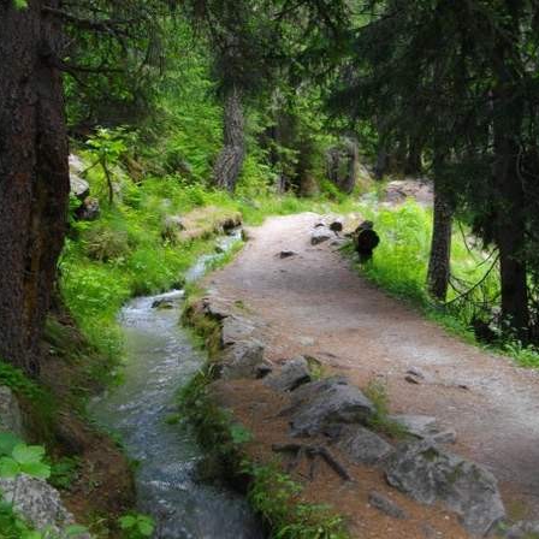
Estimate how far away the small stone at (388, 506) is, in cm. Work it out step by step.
Endpoints: (368, 494), (405, 517)
Real span: about 34.4 cm
Apparent span = sqrt((405 - 368)^2 + (517 - 494)^2) = 44 px
Focal length: about 650 px
Distance = focal length * real span / apparent span = 650 * 34.4 / 44 = 508.2 cm
